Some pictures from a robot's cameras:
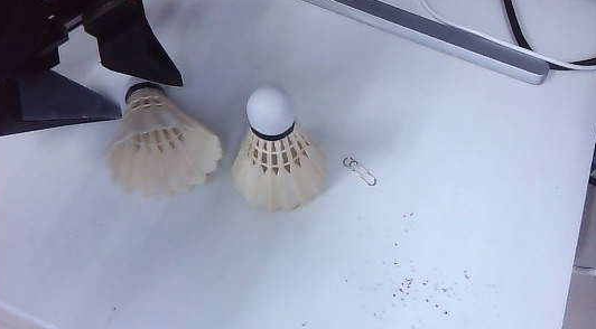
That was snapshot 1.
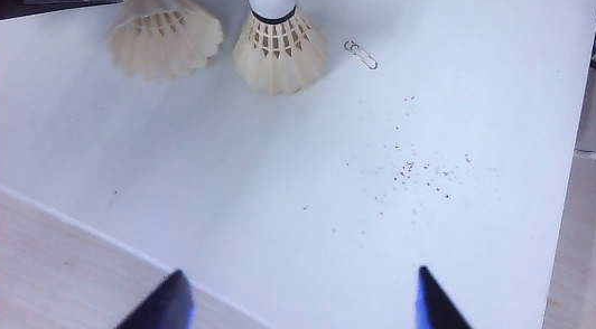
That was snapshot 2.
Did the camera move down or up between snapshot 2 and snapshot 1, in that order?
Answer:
up
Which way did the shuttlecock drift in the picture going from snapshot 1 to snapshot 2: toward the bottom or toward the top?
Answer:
toward the top
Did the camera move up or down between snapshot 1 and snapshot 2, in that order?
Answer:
down
